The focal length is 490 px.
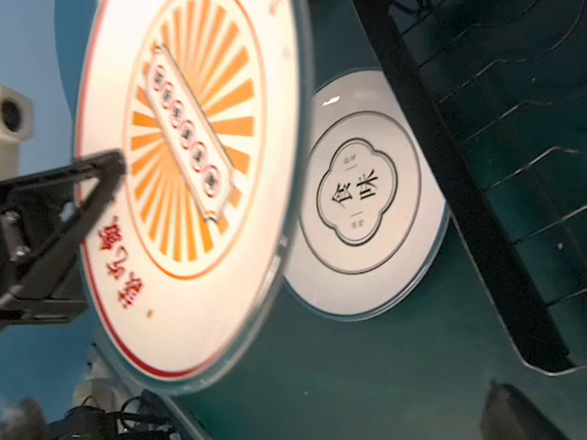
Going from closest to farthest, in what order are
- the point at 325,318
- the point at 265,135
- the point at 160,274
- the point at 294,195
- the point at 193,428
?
the point at 294,195 < the point at 265,135 < the point at 160,274 < the point at 325,318 < the point at 193,428

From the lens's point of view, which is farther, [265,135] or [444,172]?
[444,172]

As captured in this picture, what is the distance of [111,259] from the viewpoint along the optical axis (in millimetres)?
248

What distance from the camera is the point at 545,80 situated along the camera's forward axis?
0.329m

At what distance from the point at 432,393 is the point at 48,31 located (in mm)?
673

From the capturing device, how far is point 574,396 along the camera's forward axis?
30.5 cm

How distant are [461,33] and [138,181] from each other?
273mm

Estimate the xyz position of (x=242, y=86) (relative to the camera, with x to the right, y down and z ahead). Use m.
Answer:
(-0.020, -0.049, 0.184)

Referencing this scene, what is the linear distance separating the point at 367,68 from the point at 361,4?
78 mm

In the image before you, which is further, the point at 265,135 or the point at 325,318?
the point at 325,318

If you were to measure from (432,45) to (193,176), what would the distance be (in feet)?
0.882

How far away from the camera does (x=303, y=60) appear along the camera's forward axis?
14.1 cm

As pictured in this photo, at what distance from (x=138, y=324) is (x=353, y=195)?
257mm

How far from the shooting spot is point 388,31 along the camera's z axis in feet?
1.294

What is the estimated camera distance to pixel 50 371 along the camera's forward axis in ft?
2.633

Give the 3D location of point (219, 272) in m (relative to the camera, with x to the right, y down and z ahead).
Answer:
(-0.028, 0.017, 0.189)

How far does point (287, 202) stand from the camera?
147 millimetres

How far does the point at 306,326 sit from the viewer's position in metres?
0.469

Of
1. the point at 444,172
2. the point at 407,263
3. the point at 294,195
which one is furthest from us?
the point at 407,263

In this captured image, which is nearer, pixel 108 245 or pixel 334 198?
pixel 108 245

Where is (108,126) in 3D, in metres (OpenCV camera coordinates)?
(-0.104, -0.050, 0.265)

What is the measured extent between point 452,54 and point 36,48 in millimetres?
599

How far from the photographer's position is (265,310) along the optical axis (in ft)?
0.518
